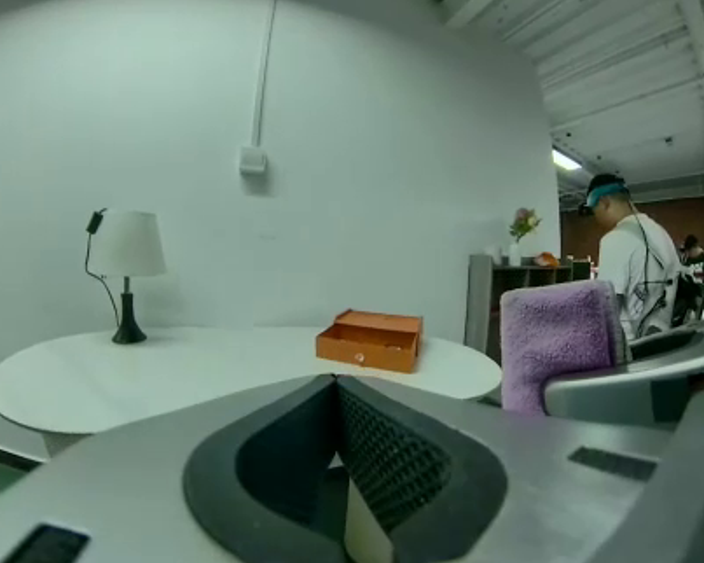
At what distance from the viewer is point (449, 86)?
109.8 cm

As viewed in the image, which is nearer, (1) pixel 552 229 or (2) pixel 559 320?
(2) pixel 559 320

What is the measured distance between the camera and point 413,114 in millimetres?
1024

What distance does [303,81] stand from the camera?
0.834 m

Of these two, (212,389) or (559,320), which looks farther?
(212,389)

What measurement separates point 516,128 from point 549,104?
1.297m

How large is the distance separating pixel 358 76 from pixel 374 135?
0.926 feet

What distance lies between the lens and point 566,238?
179.99 inches

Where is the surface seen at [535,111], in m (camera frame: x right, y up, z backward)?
(1.295, 1.132, -1.405)

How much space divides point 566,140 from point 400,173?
3180 mm

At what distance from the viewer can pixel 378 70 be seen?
37.18 inches

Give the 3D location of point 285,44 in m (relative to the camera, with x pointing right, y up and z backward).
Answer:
(-0.255, 0.940, -0.787)

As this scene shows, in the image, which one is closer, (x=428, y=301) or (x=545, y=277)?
(x=428, y=301)

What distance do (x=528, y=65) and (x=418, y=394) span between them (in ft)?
8.046

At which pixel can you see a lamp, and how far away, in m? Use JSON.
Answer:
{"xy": [128, 263], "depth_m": 0.515}

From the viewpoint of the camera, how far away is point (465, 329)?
1233mm

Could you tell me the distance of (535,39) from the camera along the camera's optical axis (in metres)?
1.213

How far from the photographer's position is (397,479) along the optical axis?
6.9 centimetres
